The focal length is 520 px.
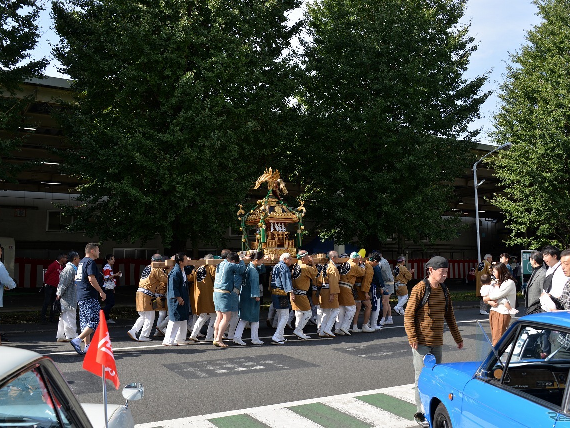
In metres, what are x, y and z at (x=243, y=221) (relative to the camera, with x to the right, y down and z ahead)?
(-1.31, 0.25, 16.47)

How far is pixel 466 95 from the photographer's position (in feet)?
79.5

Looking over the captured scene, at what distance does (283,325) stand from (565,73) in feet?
74.7

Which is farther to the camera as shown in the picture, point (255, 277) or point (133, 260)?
point (133, 260)

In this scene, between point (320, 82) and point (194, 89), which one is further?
point (320, 82)

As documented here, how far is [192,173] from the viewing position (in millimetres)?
16910

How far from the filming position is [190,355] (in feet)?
32.6

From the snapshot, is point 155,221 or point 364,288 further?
point 155,221

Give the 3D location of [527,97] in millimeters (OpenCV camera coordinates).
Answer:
(13176, -6329, 27884)

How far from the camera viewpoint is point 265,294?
24825 mm

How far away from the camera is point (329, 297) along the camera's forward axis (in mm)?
12208

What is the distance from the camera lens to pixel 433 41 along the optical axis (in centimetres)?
2311

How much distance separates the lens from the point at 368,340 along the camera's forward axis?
11838 millimetres

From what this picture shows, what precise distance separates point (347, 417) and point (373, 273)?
25.2 ft

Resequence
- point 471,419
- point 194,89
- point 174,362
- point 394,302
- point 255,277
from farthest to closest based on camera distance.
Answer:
point 394,302
point 194,89
point 255,277
point 174,362
point 471,419

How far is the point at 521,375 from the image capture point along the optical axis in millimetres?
3807

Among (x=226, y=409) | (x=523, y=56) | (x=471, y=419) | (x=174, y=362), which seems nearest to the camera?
(x=471, y=419)

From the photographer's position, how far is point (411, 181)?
69.7 feet

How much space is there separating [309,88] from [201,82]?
7.57 metres

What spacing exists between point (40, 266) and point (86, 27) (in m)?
14.6

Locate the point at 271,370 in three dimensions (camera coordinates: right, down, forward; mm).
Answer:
(-216, 2612, 8612)

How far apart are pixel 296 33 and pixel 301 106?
3.18m

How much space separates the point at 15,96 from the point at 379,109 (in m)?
13.4
